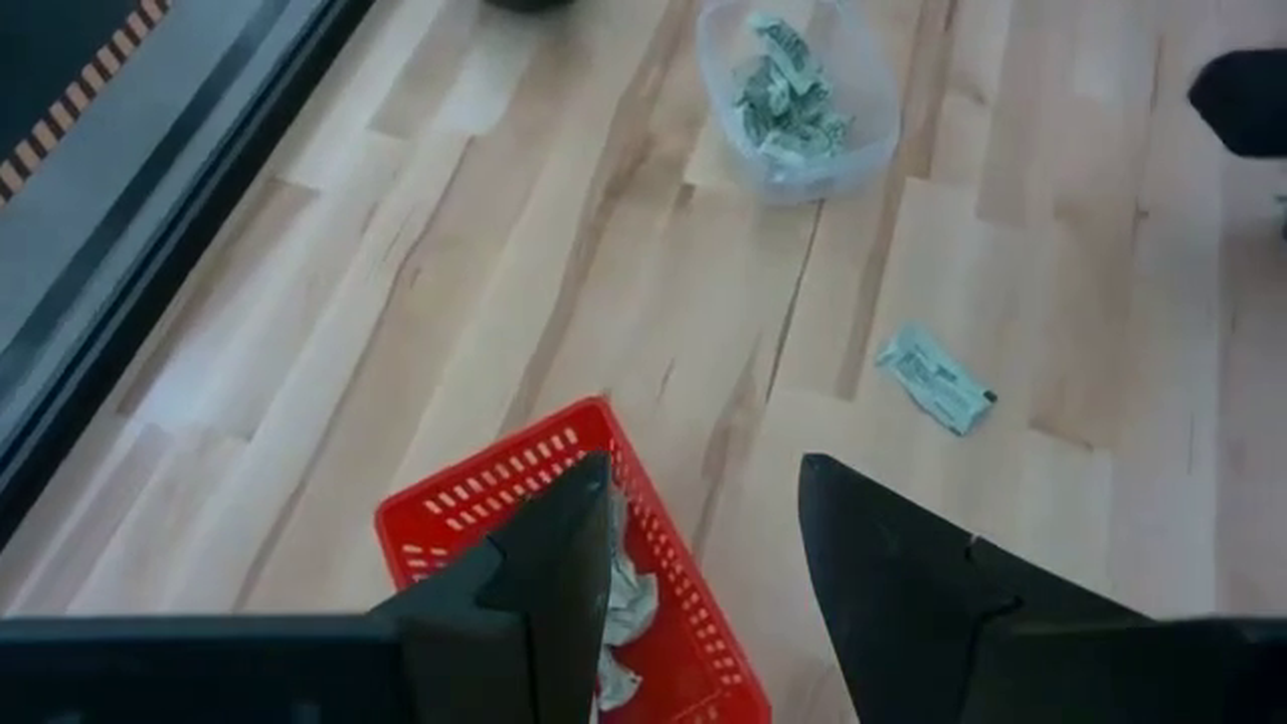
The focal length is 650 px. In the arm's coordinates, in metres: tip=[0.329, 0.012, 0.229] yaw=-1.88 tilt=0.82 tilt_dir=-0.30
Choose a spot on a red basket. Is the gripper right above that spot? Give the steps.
Red basket: pixel (698, 690)
Spot straight below the gripper: (680, 621)
Error right in the picture: about 0.008 m
Error up in the picture: about -0.029 m
Picture right, in the arm's axes = (cos(yaw), sin(yaw)) = (cos(-1.88), sin(-1.88)) = (-0.304, -0.953)
Picture up, in the arm's axes = (-sin(yaw), cos(yaw)) = (0.953, -0.304)
Move = error right * picture right + error up * picture up = 0.008 * (-0.304, -0.953) + (-0.029) * (0.953, -0.304) = (-0.030, 0.001) m
Goal = tip + move = (0.329, 0.012) + (-0.030, 0.001) = (0.299, 0.013) m
Length of the move = sqrt((-0.030)^2 + 0.001^2) = 0.030 m
Lined up (within 0.02 m)? 0.030 >= 0.02, so no
